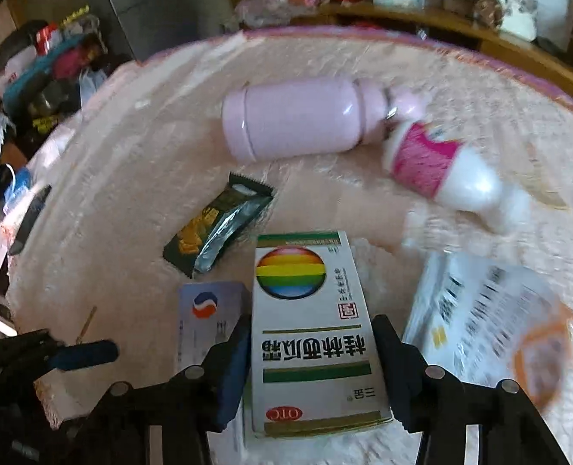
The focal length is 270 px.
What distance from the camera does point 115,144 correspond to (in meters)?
0.368

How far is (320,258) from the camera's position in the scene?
0.432ft

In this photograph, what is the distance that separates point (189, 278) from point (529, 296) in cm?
21.4

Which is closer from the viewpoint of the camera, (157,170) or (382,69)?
(157,170)

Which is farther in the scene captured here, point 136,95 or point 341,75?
point 136,95

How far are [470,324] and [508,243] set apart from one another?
3.87 inches

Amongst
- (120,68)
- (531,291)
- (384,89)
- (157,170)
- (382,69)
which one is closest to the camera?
(531,291)

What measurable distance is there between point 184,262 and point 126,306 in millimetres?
73

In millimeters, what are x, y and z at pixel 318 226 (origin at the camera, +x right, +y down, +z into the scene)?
(23, -5, 188)

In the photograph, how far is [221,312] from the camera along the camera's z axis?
0.150 meters

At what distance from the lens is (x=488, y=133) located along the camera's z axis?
0.213 m

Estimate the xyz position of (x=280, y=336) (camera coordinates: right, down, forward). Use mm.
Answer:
(-3, 41, 99)

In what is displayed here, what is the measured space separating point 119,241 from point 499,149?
0.397 meters

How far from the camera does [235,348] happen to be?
0.292 feet

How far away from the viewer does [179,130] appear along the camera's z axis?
0.319 metres

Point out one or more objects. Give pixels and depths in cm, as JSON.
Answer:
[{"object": "white rainbow-printed cardboard box", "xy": [313, 327], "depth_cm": 10.1}]

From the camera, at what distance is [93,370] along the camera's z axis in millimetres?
161

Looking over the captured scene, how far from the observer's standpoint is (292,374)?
0.288 ft
